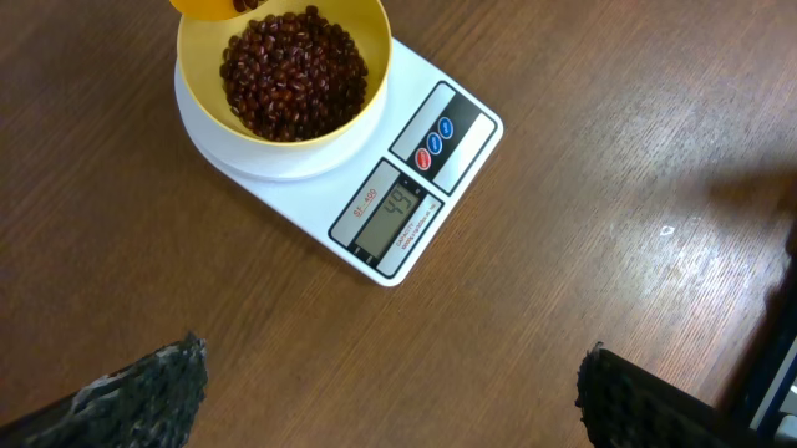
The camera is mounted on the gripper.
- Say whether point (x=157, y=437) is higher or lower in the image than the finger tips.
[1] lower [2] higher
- [1] lower
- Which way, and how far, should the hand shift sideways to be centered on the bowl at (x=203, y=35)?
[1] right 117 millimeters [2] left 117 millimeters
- [2] left 117 millimeters
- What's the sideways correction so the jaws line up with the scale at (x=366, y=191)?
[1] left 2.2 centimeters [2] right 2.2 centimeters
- [1] left 2.2 centimeters
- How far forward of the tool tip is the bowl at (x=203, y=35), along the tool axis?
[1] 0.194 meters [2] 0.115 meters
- [1] 0.194 meters
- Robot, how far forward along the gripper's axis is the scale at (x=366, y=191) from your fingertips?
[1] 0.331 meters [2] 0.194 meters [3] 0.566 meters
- [2] 0.194 meters
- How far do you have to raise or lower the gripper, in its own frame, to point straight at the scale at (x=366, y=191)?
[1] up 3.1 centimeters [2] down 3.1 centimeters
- [2] down 3.1 centimeters
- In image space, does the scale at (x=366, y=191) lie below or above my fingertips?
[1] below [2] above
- [2] above
